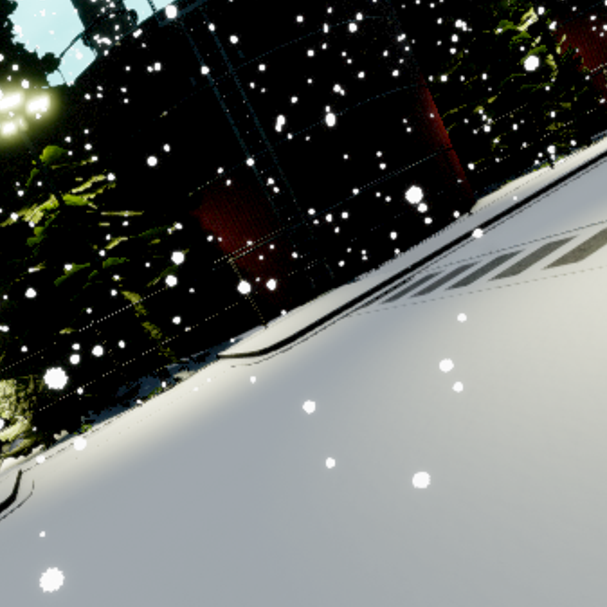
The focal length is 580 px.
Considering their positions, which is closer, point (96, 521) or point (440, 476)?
point (440, 476)

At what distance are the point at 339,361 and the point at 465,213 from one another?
18.2 m

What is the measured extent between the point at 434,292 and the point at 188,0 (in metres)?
16.2

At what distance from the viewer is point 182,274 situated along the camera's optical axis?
2534cm

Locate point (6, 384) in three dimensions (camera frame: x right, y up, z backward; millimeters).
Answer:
(-11266, -3146, -21247)

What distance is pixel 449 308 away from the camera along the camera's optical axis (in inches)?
440

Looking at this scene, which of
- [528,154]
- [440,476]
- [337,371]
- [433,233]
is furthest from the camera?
[528,154]

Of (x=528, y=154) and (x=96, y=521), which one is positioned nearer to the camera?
(x=96, y=521)

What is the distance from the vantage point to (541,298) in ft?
29.3

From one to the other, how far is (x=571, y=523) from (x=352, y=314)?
12.8 m

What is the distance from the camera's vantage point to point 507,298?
9.89 m

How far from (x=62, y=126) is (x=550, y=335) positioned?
19.4 meters

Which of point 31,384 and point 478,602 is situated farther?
point 31,384

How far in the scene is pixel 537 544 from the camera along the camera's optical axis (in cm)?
358

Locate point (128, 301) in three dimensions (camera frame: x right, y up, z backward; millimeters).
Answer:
(-6140, -42, -20153)

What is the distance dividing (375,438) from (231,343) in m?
17.4

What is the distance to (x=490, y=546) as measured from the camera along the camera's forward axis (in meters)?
3.77

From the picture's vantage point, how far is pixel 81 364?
20357mm

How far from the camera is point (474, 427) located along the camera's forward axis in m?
5.64

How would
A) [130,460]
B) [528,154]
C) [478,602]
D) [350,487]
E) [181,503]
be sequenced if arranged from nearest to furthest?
[478,602] < [350,487] < [181,503] < [130,460] < [528,154]

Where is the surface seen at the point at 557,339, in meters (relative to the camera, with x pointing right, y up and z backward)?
(3.00, -0.47, -6.92)

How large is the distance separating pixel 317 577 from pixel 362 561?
0.39 m

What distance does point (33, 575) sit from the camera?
7.68 metres
